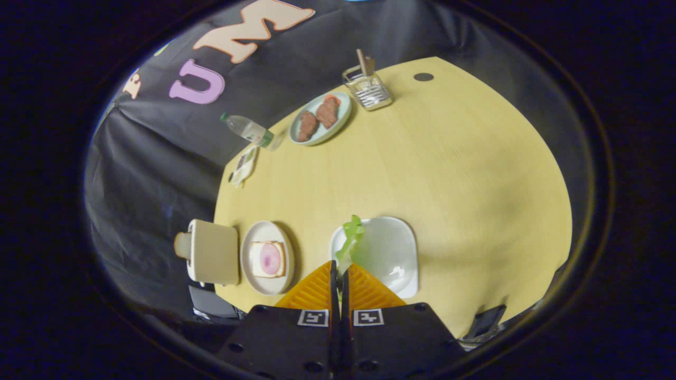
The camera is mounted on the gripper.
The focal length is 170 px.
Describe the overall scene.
A gripper with orange fingers reaches over a light wooden table set with several dishes of food. Around the table are a beige appliance, a clear bottle and a metal wire holder. Dark sheeting with large colourful letters hangs behind it.
Could you estimate how far point 365,189 is from the camera?
approx. 31.3 cm
How far into the scene is point 426,238, counting from the camera?
approx. 22.7 cm
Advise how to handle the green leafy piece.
Grip it lightly, since a leaf is soft and tears or crushes easily.
Estimate the camera's range to the bread slice at 268,259.
approx. 35.3 cm
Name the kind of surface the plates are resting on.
A light wood-toned table
How far are point 413,181 and the bread slice at 268,259 from each other?
approx. 36.1 cm
